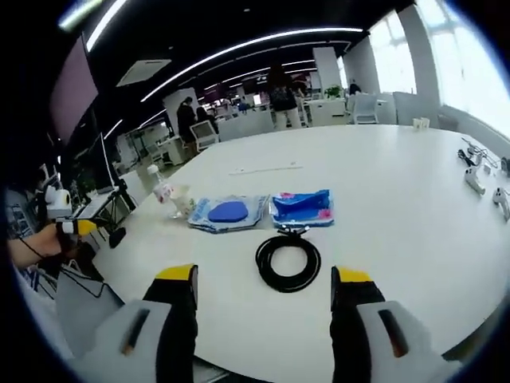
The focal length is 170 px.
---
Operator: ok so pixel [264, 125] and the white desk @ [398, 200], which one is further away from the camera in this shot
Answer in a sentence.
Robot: Comparing pixel [264, 125] with the white desk @ [398, 200], the object at greater depth is pixel [264, 125].
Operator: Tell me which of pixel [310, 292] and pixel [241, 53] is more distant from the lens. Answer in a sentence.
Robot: Ranking pixel [310, 292] and pixel [241, 53] by depth, the farther comes out as pixel [241, 53].
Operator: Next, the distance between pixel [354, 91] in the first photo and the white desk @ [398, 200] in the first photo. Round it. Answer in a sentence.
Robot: The straight-line distance between pixel [354, 91] in the first photo and the white desk @ [398, 200] in the first photo is 294 cm.
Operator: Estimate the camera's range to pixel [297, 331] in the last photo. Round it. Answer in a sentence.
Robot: Seen from the camera, pixel [297, 331] in the last photo lies at a depth of 17 cm.
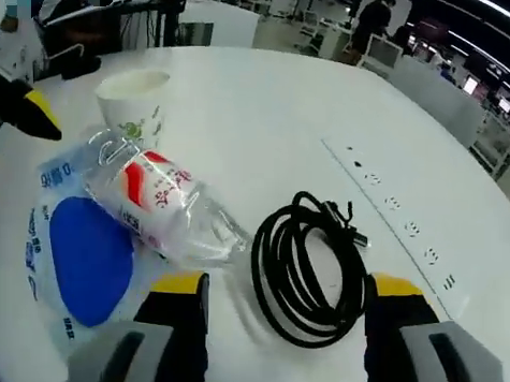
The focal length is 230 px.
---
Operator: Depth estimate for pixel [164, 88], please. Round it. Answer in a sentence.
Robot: The camera sees pixel [164, 88] at a depth of 17 cm.
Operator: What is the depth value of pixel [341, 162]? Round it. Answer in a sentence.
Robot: Pixel [341, 162] sits 28 cm from the camera.
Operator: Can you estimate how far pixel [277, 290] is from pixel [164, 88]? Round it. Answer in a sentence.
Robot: Between pixel [164, 88] and pixel [277, 290], the distance is 18 cm.
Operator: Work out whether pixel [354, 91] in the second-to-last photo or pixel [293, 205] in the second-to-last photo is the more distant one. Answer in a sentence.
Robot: As for pixel [354, 91] in the second-to-last photo and pixel [293, 205] in the second-to-last photo, the farther away is pixel [354, 91] in the second-to-last photo.
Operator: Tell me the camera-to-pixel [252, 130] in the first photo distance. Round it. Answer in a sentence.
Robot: From where the picture was taken, pixel [252, 130] in the first photo is about 125 cm away.
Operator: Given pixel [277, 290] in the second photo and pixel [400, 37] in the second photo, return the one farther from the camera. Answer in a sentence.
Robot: Between pixel [277, 290] in the second photo and pixel [400, 37] in the second photo, the one lying at greater depth is pixel [400, 37] in the second photo.
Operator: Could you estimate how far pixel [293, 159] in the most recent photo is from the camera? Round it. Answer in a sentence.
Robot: Looking through the camera, pixel [293, 159] in the most recent photo is about 26 cm away.
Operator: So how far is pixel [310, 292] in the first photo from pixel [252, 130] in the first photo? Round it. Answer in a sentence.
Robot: The actual distance between pixel [310, 292] in the first photo and pixel [252, 130] in the first photo is close to 123 cm.
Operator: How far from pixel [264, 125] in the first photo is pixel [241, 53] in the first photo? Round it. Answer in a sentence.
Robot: Taking depth into account, pixel [241, 53] in the first photo and pixel [264, 125] in the first photo are 453 cm apart.
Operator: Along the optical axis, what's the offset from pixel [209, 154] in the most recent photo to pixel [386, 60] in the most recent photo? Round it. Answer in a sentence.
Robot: Pixel [386, 60] in the most recent photo sits deeper in the scene than pixel [209, 154] in the most recent photo, by 172 cm.
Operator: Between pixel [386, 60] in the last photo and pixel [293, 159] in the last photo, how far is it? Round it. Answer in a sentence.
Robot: The distance from pixel [293, 159] in the last photo to pixel [386, 60] in the last photo is 268 cm.
